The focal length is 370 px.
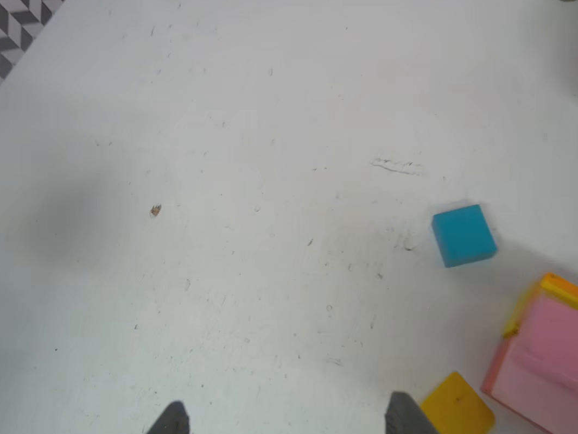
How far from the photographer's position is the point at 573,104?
10.12 inches

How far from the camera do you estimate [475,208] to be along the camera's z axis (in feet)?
0.76

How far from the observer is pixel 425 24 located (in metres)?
0.32

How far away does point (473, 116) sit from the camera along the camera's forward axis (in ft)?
0.89

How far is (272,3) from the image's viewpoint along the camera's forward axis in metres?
0.38

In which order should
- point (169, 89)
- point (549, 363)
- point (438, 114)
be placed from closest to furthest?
point (549, 363)
point (438, 114)
point (169, 89)

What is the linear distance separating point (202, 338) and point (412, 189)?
0.587 ft

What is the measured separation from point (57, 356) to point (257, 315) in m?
0.17

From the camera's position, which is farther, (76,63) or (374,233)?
(76,63)

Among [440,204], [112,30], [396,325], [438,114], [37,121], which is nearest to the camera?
[396,325]

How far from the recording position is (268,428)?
223 mm

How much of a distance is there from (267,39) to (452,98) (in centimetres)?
18.5

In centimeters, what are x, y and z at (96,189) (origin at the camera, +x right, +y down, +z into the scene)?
(-18.1, -2.4, 33.8)

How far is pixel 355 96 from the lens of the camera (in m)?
0.31

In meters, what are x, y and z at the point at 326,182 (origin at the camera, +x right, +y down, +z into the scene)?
(0.030, -0.024, 0.280)

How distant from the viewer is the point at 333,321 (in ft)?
0.78

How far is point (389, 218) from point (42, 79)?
443mm

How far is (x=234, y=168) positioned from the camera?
12.09 inches

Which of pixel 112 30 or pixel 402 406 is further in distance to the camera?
pixel 112 30

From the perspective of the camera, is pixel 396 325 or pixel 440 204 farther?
pixel 440 204

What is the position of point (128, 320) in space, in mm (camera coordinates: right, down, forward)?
(-122, 75, 275)

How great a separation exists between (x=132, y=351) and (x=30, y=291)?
0.402 ft

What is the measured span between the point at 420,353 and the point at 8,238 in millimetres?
372
